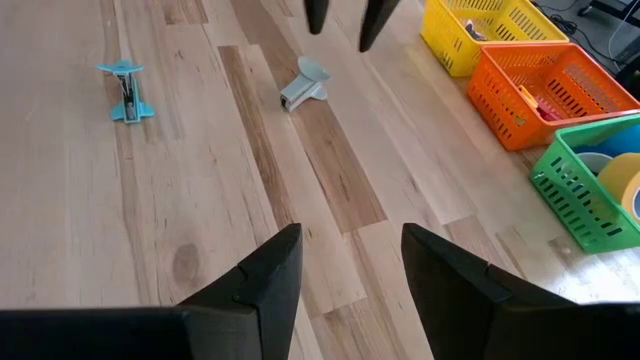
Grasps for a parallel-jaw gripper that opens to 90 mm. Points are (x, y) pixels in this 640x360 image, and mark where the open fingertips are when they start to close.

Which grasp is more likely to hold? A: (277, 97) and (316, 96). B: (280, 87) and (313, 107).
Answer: B

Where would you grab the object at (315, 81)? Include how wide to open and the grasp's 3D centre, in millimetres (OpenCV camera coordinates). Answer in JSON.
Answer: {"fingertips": [[282, 83], [331, 103]], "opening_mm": 52, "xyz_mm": [-20, -84, 314]}

